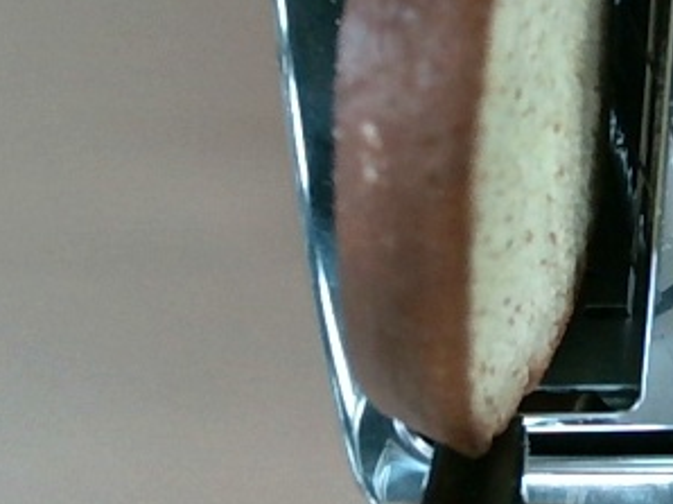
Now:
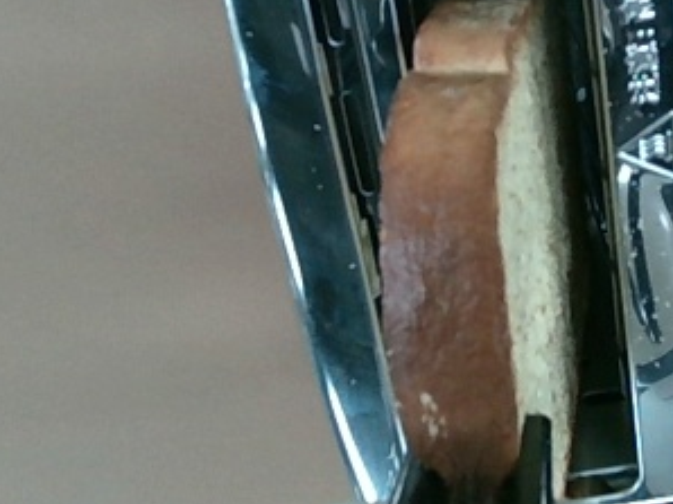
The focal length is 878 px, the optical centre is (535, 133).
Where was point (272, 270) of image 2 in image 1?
[261, 143]
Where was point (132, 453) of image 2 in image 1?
[94, 313]
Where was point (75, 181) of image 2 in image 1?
[64, 20]
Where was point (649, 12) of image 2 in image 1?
out of view
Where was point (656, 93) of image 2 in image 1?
out of view
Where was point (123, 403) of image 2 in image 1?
[90, 260]
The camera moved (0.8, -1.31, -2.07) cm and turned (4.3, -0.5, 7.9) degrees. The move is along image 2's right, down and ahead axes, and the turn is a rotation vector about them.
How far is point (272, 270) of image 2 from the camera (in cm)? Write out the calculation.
Match in image 1: (261, 143)
Lens distortion: small
With the camera's turn undone = (261, 143) rotated by (-4.3, 0.5, -7.9) degrees = (276, 246)
Parallax in y = 246 - 270 = -24 px
Pixels from centre = 246 - 133 = 113 px
Depth = (focal length * move down - pixels from centre * move ahead) / parallax = (878 * (-1.31) - 113 * (-2.07)) / (-24) = (-1150.18 - (-233.91)) / (-24) = -916.27 / (-24) = 38.2 cm
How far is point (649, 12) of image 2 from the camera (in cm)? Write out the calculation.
Match in image 1: out of view, so can't triangulate
Depth ~ 16.2 cm
